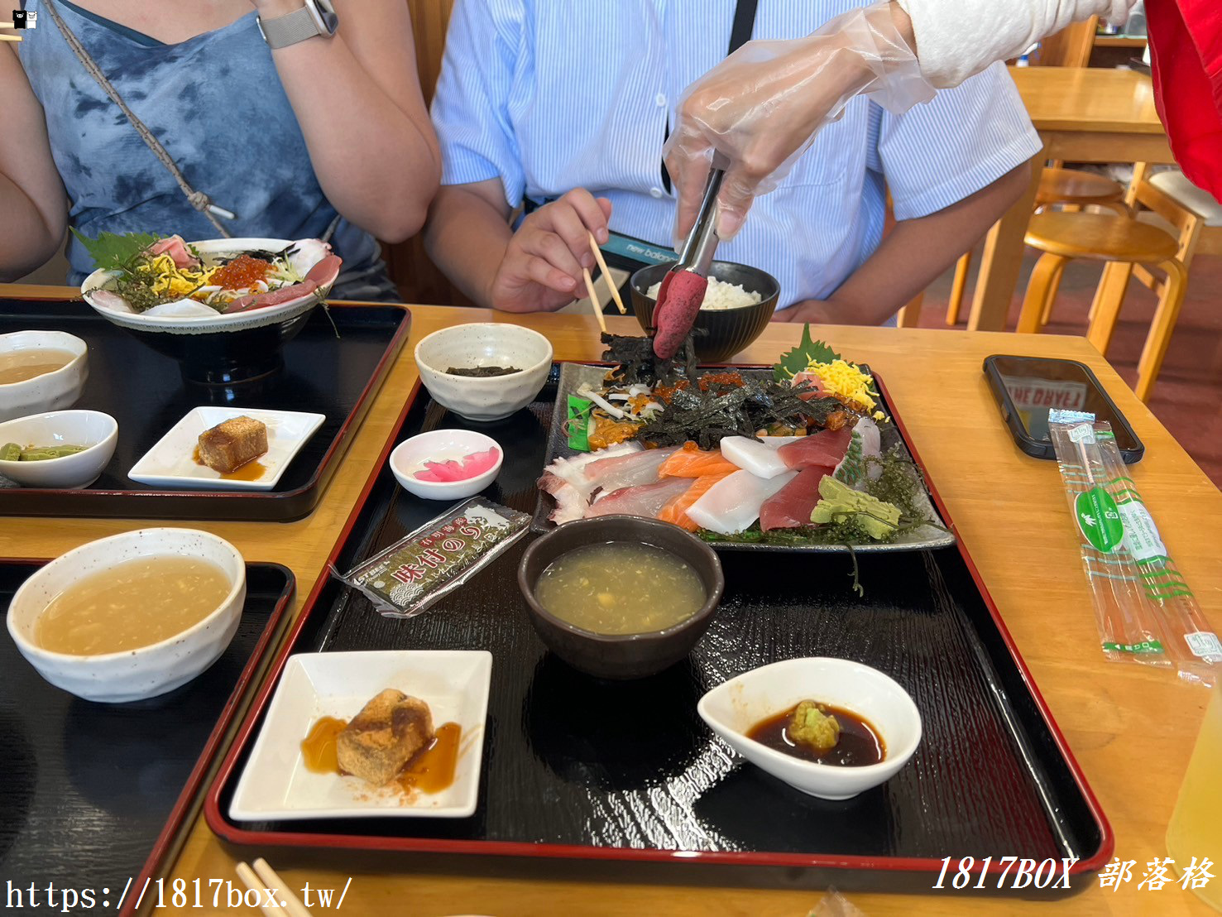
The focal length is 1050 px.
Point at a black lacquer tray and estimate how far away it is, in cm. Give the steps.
Pixel: (658, 735)
Opposite edges: (279, 661), (1079, 771)
Span in pixels = √((1079 − 279)² + (771 − 661)²) = 808 px
Physical span ≈ 36.5 cm
Depth = focal length × physical span / span in pixels = 1050 × 36.5 / 808 = 47.4 cm
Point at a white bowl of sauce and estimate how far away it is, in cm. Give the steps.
Pixel: (130, 614)
Opposite edges: (17, 645), (245, 579)
Span in pixels = √((245 − 17)² + (645 − 579)²) = 237 px
Physical span ≈ 11.1 cm
Depth = focal length × physical span / span in pixels = 1050 × 11.1 / 237 = 49.2 cm
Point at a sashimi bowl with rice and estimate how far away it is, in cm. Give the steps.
Pixel: (210, 296)
Opposite edges: (81, 286), (320, 304)
Span in pixels = √((320 − 81)² + (304 − 286)²) = 240 px
Physical span ≈ 16.9 cm
Depth = focal length × physical span / span in pixels = 1050 × 16.9 / 240 = 73.9 cm
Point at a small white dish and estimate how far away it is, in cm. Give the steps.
Pixel: (342, 701)
Opposite edges: (237, 784), (489, 684)
Span in pixels = √((489 − 237)² + (784 − 684)²) = 271 px
Physical span ≈ 11.8 cm
Depth = focal length × physical span / span in pixels = 1050 × 11.8 / 271 = 45.7 cm
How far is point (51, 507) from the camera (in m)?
0.60
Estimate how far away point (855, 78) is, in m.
0.62
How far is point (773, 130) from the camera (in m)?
0.62
